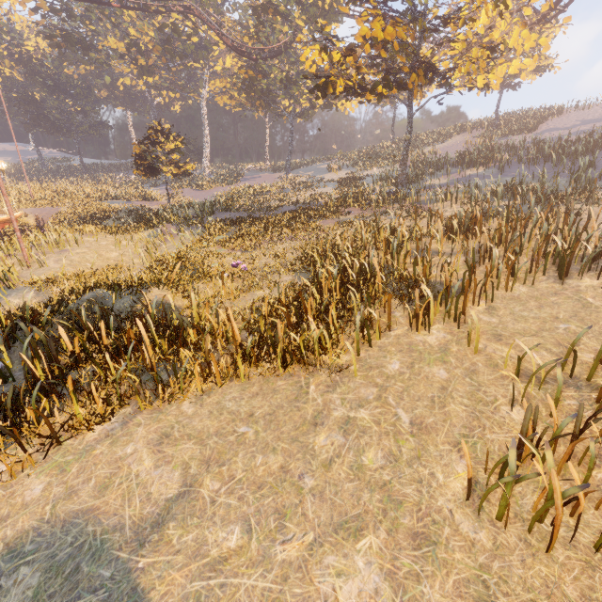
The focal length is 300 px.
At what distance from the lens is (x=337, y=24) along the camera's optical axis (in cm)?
3662

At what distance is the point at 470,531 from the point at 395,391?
7.78ft

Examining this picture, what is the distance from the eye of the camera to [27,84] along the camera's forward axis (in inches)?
2238

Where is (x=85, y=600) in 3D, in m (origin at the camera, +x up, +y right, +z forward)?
(-3.43, -2.47, 3.45)

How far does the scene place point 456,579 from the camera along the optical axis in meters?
3.27

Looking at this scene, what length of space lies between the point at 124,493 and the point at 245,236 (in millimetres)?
14460

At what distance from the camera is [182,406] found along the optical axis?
6117 mm

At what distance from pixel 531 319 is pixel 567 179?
15487 mm

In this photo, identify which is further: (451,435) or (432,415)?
(432,415)

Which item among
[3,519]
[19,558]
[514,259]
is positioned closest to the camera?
[19,558]

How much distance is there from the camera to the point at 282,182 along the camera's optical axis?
37562mm

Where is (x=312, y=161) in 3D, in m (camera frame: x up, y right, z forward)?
(22.93, 1.93, 49.41)

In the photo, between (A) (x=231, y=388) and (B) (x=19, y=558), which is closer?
(B) (x=19, y=558)

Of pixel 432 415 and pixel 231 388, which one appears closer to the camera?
pixel 432 415

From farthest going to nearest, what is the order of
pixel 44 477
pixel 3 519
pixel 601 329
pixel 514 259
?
pixel 514 259 → pixel 601 329 → pixel 44 477 → pixel 3 519

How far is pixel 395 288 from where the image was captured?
9.48 m

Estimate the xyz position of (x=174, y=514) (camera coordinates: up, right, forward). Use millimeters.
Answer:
(-3000, -1781, 4238)

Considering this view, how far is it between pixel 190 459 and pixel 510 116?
4943cm

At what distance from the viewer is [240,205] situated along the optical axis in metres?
26.1

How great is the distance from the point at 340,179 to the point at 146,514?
3375cm

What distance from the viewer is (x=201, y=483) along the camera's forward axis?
4.62 m

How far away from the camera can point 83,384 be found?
6.74m

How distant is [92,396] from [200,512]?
3.57m
